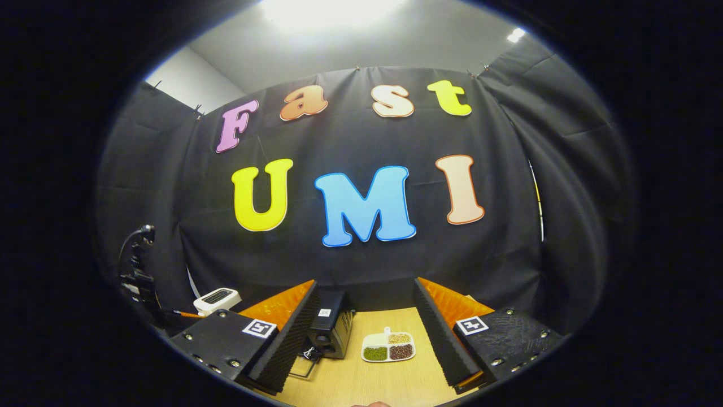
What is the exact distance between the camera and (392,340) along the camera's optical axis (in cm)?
40.9

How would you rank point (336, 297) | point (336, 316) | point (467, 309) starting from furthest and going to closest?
point (336, 297)
point (336, 316)
point (467, 309)

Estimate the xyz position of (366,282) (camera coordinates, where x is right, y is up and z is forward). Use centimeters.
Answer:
(1.3, -32.4, 63.0)

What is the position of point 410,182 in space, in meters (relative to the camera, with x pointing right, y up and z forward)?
(0.176, 0.102, 0.642)

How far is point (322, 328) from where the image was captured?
0.32 meters

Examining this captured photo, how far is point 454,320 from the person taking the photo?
0.247 feet

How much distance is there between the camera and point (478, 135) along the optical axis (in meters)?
0.63

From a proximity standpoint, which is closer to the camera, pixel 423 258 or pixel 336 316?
pixel 336 316

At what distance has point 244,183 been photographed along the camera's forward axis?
660mm

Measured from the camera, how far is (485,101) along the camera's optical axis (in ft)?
2.03

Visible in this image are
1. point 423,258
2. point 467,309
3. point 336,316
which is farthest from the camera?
point 423,258

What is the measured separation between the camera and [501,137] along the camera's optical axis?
584mm

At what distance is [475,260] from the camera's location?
0.60 meters

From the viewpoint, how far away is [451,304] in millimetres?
96

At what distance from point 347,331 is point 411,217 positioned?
19.70 inches

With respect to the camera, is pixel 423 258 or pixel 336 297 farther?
pixel 423 258

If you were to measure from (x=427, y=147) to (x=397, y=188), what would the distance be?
228 millimetres

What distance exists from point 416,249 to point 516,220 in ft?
1.56

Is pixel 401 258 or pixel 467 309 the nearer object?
pixel 467 309

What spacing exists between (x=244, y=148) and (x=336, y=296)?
2.655 feet

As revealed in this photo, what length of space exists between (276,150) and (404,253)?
27.41 inches

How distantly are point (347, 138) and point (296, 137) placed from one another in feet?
0.72

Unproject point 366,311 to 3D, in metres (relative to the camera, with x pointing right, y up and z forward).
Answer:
(0.014, -0.483, 0.626)
